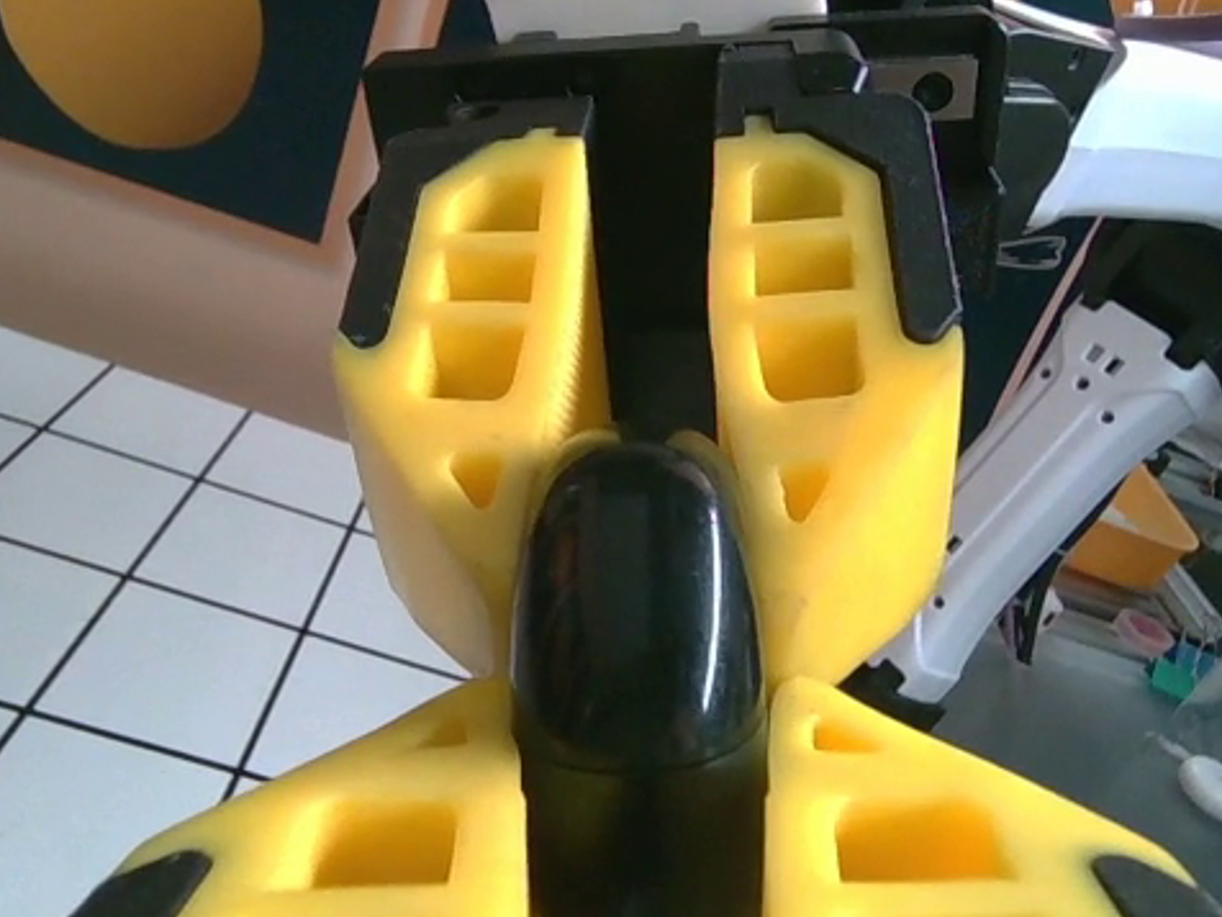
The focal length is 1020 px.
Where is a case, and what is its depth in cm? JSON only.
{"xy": [637, 628], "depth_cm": 7.8}
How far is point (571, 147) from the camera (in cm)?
12.5
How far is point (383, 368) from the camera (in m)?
0.10
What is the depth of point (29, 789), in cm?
43.3
